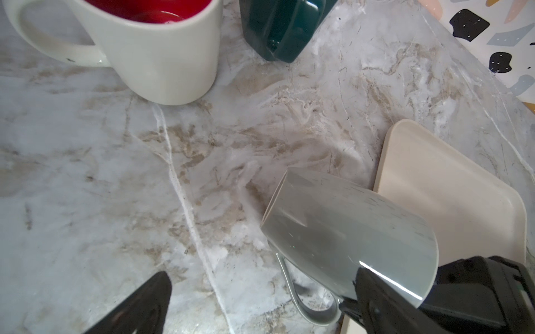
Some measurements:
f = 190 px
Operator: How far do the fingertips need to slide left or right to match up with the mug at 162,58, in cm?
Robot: For the mug at 162,58: 5.9 cm to the left.
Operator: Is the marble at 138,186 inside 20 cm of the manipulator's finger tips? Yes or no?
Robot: yes
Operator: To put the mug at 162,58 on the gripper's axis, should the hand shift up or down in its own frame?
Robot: In the gripper's frame, the vertical direction toward the mug at 162,58 is up.
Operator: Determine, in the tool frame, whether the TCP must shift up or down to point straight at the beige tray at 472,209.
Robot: In the end effector's frame, the vertical direction toward the beige tray at 472,209 is down.
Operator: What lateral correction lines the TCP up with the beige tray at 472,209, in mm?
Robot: About 286 mm to the right.
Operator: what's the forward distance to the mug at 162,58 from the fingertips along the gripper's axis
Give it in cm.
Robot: Something like 6.3 cm.
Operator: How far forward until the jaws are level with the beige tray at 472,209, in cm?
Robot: 14.6 cm more.
